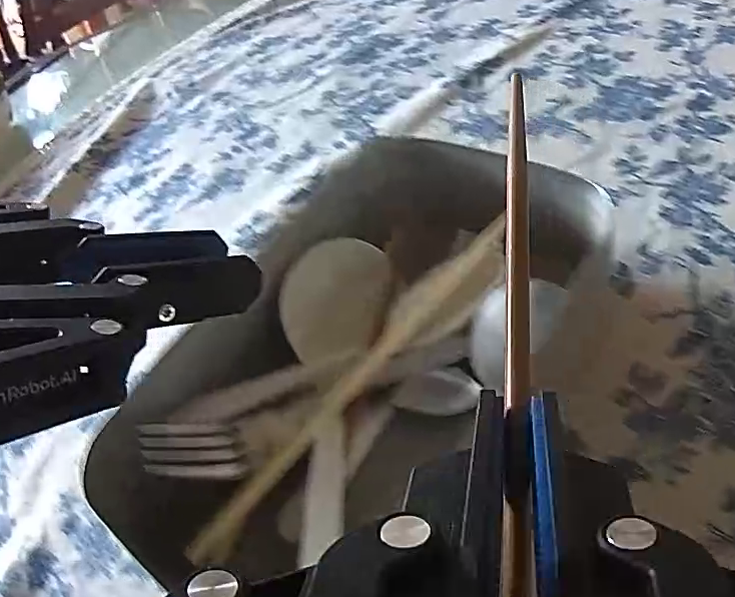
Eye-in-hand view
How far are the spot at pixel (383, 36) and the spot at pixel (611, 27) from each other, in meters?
0.190 m
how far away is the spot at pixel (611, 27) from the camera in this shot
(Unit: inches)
16.5 in
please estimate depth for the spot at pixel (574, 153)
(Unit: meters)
0.322 m
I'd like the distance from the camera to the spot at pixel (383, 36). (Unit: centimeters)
49.1 cm
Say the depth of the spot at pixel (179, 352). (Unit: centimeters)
22.8 cm
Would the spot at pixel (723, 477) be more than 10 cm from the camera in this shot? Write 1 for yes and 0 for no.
1
